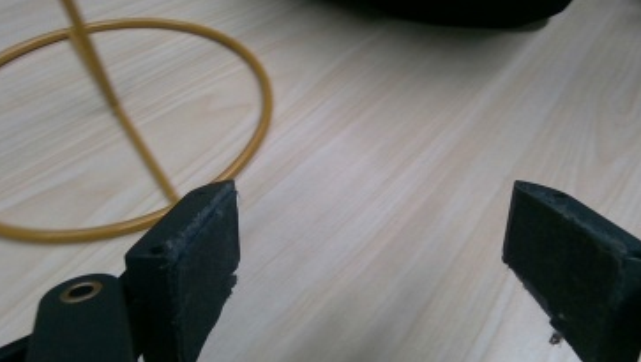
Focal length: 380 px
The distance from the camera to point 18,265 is 15.1 centimeters.
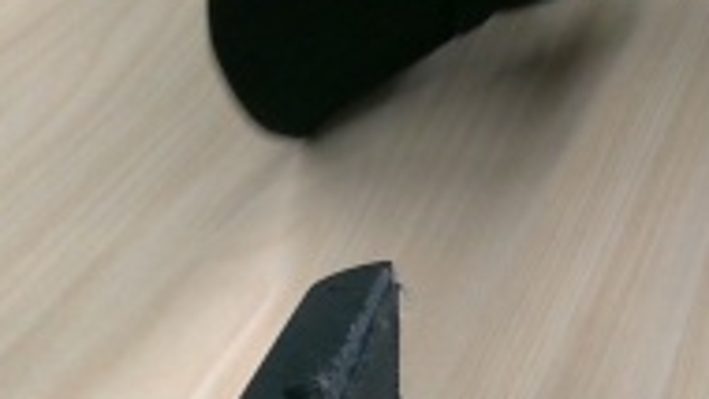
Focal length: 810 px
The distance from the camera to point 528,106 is 31.0 centimeters.
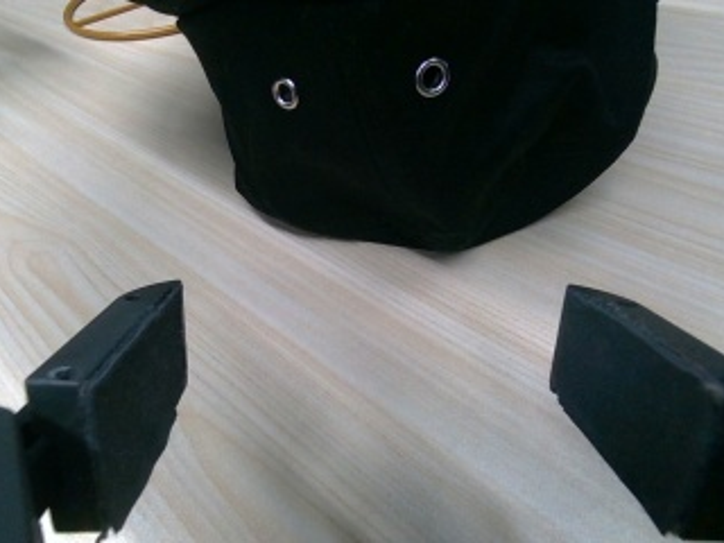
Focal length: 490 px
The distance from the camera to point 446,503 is 12.4 centimeters.
